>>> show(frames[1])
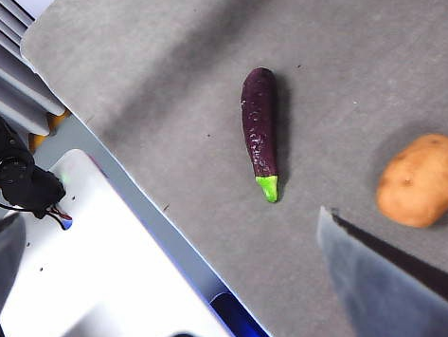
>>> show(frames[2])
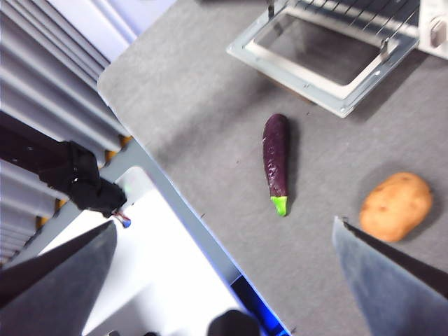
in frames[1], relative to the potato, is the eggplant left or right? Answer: left
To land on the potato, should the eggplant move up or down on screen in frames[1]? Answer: down
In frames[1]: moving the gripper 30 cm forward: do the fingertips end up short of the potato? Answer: no
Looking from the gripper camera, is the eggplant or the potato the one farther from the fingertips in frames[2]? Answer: the eggplant
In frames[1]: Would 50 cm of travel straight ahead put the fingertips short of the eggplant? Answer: no
